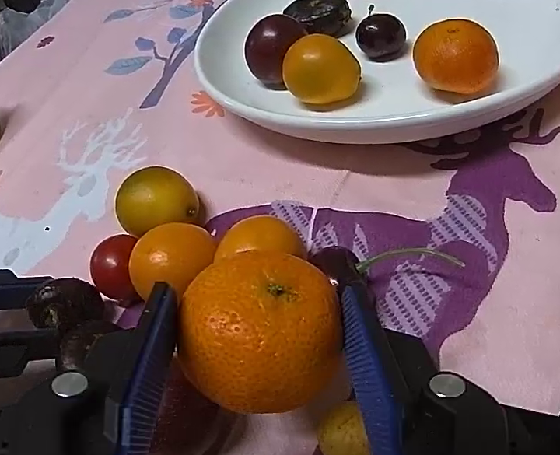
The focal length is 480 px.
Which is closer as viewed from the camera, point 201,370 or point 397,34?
point 201,370

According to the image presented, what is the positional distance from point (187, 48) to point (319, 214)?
0.749 feet

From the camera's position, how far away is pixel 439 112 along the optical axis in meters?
0.180

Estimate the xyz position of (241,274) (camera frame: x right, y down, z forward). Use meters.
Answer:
(-0.010, 0.012, 0.120)

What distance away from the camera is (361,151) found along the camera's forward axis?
23.1cm

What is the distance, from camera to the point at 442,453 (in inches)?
2.79

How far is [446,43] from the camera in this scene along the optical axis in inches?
8.11

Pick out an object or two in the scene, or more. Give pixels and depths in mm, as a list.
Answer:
- orange mandarin [259,329]: 110 mm

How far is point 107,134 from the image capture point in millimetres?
318

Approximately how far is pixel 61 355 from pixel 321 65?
18.2 centimetres

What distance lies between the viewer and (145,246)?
0.191m

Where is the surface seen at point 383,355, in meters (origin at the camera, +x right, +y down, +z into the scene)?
(0.021, 0.027, 0.095)

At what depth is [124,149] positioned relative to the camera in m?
0.299

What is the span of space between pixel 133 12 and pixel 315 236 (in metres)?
0.399

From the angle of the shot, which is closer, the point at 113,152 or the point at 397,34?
the point at 397,34

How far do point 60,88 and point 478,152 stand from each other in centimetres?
36.6

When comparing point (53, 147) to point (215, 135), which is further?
point (53, 147)

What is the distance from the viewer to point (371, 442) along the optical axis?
84mm
